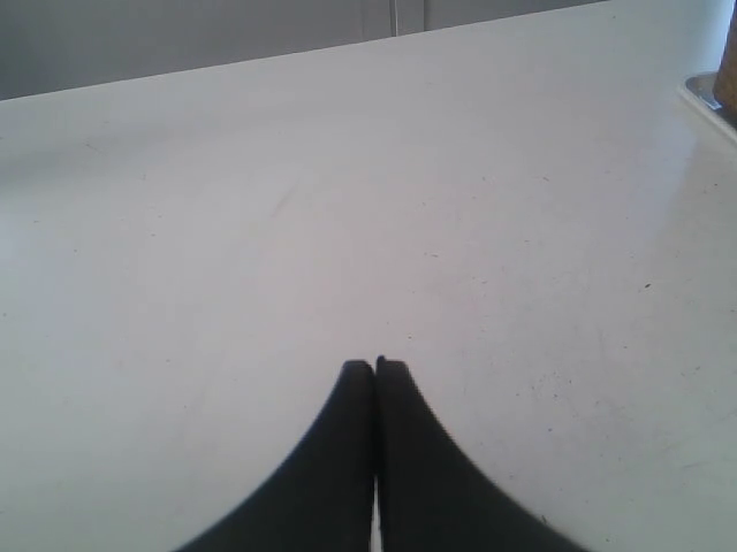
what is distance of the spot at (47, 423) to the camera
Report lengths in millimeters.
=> About 287 mm.
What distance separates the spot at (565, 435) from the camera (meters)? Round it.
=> About 0.26 m.
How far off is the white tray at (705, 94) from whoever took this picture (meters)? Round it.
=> About 0.49 m.
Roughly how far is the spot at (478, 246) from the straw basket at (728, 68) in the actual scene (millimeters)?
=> About 277 mm.
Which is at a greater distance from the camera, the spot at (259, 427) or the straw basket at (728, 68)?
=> The straw basket at (728, 68).
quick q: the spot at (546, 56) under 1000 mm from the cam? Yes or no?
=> Yes.
